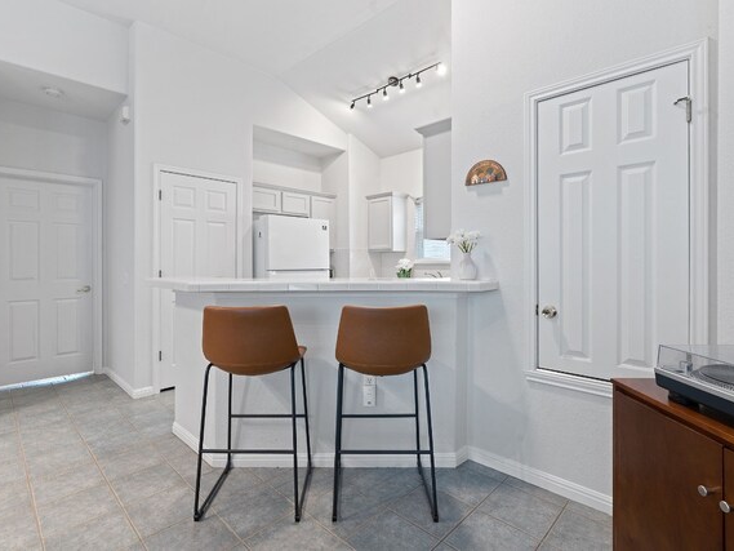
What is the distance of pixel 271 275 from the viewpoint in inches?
169

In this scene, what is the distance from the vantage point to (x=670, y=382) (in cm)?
110

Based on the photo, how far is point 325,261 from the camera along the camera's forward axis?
495cm

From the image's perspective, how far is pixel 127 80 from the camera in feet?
11.7

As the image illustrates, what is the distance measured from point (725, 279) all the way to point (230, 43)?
171 inches

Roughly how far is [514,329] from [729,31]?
1.50 m

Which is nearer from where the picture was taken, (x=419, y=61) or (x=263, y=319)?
(x=263, y=319)

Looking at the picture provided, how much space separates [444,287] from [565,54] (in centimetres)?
132

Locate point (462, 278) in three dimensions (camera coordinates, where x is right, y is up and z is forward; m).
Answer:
(0.56, -0.02, 2.33)

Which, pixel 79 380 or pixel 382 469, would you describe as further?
pixel 79 380

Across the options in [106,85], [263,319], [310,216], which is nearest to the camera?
[263,319]

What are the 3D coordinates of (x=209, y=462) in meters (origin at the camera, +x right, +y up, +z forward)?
(-0.92, -1.09, 2.28)

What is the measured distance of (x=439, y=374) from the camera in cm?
228

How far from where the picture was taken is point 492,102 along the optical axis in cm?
229

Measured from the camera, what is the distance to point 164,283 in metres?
2.32

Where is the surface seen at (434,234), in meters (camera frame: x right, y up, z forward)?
(0.47, 0.29, 2.82)

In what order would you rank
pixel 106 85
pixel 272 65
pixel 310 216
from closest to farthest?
pixel 106 85 < pixel 272 65 < pixel 310 216

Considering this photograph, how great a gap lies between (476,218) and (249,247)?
9.08ft

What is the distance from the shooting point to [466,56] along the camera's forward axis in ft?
7.88

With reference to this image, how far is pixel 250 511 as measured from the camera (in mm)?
1855

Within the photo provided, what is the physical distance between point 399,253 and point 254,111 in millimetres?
2567

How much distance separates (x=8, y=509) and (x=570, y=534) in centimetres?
261
